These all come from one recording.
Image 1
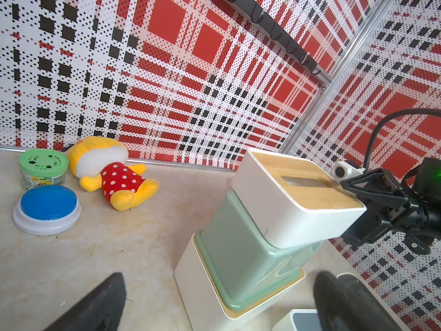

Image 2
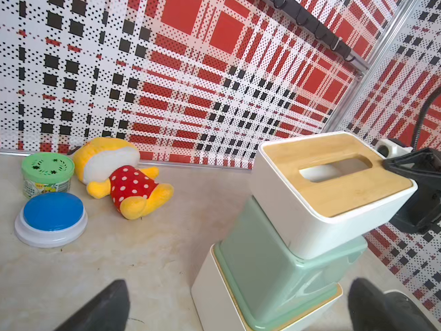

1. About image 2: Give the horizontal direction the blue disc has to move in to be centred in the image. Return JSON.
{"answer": "right"}
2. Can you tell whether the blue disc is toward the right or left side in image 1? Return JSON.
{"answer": "left"}
